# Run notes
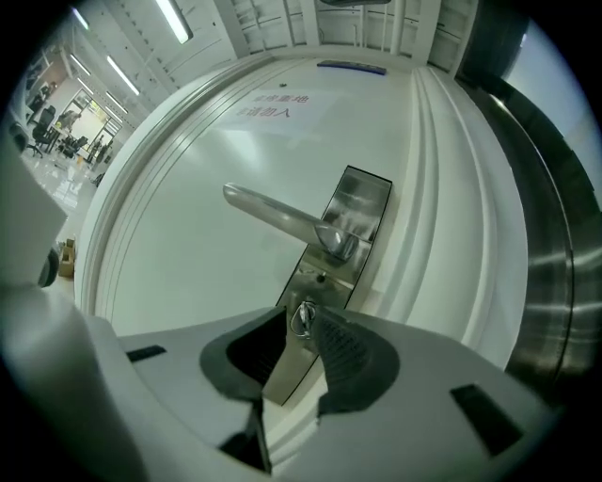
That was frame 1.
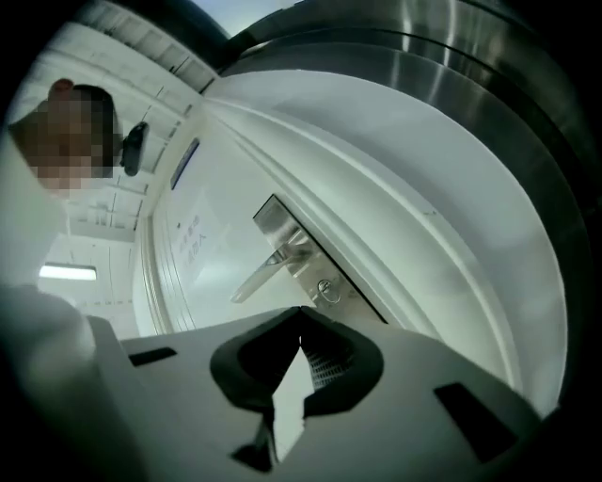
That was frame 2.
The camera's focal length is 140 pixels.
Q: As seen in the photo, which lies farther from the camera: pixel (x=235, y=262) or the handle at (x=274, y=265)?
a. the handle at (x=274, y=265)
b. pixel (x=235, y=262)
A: b.
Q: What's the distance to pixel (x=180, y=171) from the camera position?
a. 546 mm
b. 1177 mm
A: a.
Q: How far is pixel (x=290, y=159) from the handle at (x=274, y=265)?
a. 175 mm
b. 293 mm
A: a.
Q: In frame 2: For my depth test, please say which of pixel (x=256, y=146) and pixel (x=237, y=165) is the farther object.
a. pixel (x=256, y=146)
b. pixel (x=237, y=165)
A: b.
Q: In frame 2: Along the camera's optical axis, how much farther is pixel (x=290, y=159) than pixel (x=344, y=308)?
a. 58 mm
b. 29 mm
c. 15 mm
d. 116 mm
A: b.
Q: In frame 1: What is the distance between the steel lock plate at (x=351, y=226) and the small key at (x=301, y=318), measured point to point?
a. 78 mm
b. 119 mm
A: b.
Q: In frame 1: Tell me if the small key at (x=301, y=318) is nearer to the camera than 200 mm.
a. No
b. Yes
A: b.
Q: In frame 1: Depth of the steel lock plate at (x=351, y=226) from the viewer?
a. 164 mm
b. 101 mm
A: a.
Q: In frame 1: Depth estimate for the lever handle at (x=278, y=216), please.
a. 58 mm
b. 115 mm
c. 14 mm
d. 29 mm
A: b.
